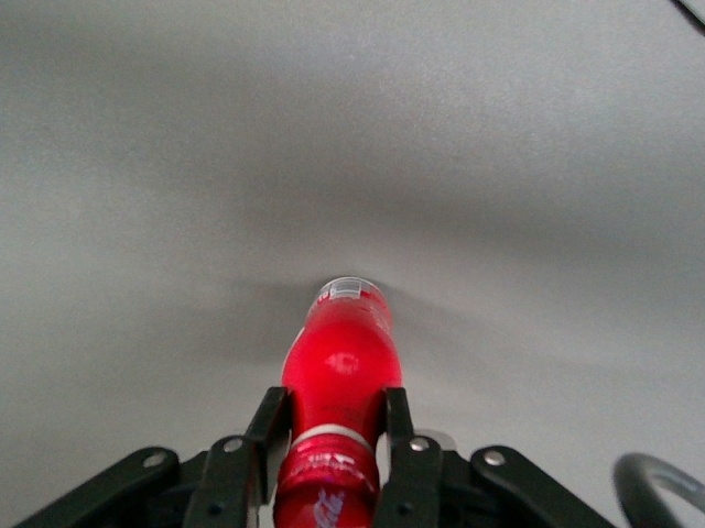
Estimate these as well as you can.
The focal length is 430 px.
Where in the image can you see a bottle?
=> (x=337, y=386)
